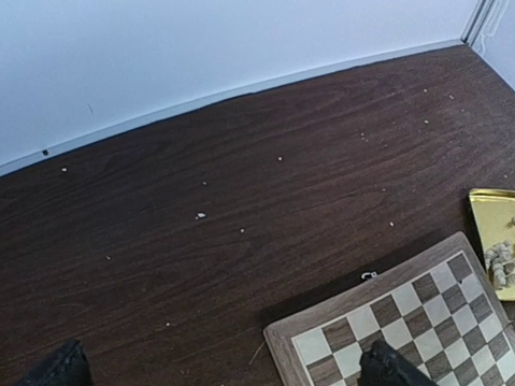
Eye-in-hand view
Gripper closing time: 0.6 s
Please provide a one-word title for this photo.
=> Chessboard
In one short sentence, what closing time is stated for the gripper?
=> The stated gripper closing time is 0.6 s.
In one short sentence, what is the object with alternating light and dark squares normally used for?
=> It is normally used for playing games such as chess or checkers.
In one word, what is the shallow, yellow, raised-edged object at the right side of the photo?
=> Tray
left or right for the board seen at x=405, y=328
=> right
